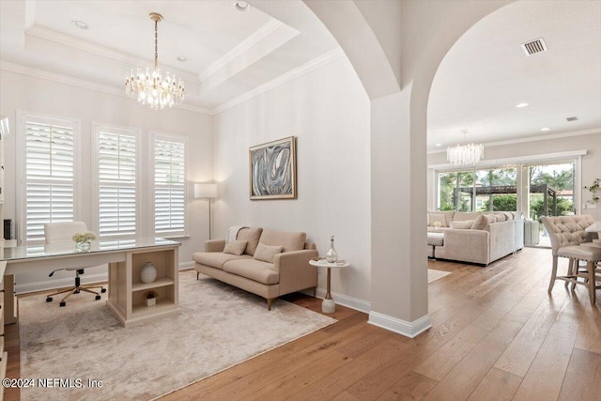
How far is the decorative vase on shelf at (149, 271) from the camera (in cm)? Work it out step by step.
Endpoints: (149, 262), (149, 283)
Physical span ≈ 23.2 cm
Span in the image = 283 - 262 = 21 px
Focal length ≈ 310 px
Distance from the camera = focal length × physical span / span in the image = 310 × 23.2 / 21 = 342.5 cm
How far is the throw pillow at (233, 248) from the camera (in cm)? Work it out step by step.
Endpoints: (224, 247), (246, 247)
Physical span ≈ 33.2 cm
Span in the image = 246 - 224 = 22 px
Distance from the camera = focal length × physical span / span in the image = 310 × 33.2 / 22 = 467.8 cm
